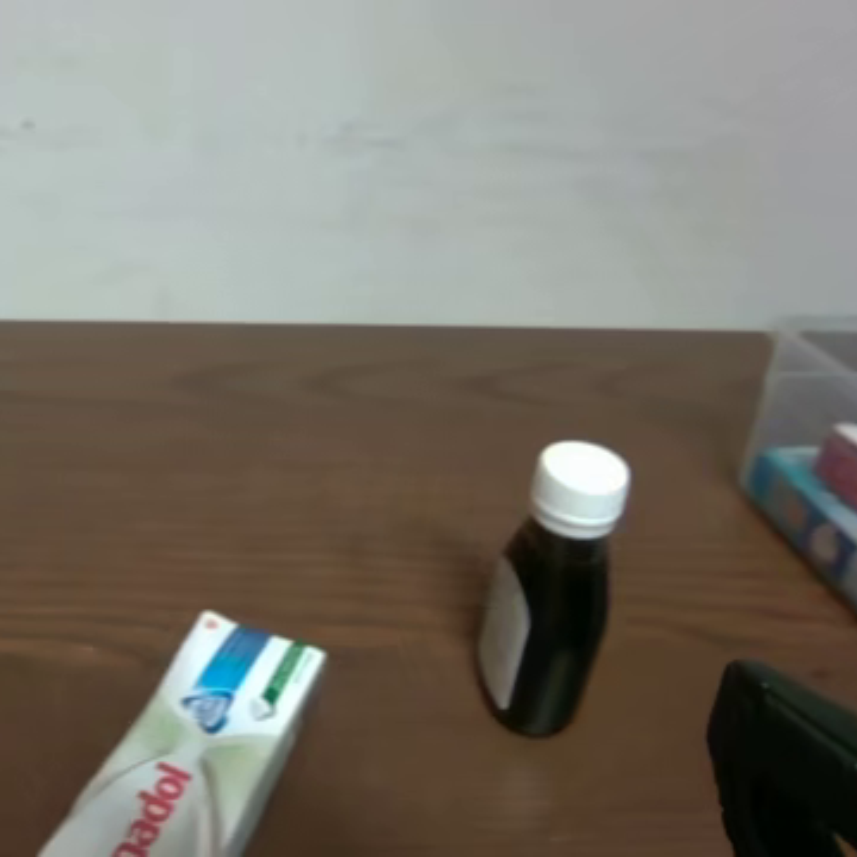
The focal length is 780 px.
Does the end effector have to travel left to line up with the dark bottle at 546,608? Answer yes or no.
No

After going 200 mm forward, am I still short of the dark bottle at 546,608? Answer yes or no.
No

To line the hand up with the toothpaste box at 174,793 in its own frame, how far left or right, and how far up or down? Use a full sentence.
To center the toothpaste box at 174,793 on the tool axis, the gripper moves 2 in left and 5 in down.

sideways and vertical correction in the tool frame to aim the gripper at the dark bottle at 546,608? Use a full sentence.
To line the gripper up with the dark bottle at 546,608 in its own frame, it should move 3 in right and 4 in down.

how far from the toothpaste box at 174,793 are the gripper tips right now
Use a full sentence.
Right now, the toothpaste box at 174,793 is 7 in from the gripper tips.

